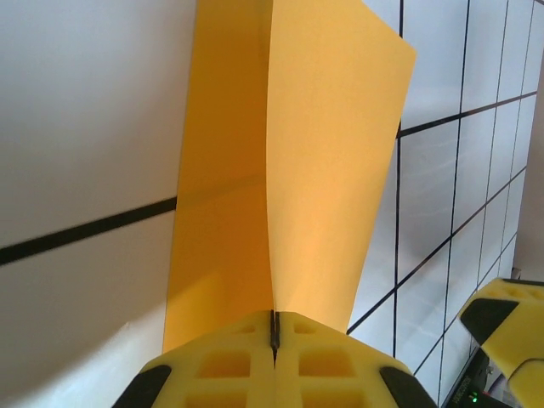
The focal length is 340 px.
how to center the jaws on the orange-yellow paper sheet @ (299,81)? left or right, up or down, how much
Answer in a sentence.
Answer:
Slide 0.9 centimetres right and 5.8 centimetres up.
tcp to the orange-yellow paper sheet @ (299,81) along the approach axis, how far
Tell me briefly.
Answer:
6.4 centimetres more.
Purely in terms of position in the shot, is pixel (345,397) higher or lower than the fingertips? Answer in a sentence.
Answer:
In the shot, pixel (345,397) appears lower than the fingertips.
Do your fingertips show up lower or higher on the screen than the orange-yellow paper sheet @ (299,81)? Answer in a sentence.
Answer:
In the image, the fingertips appear lower than the orange-yellow paper sheet @ (299,81).
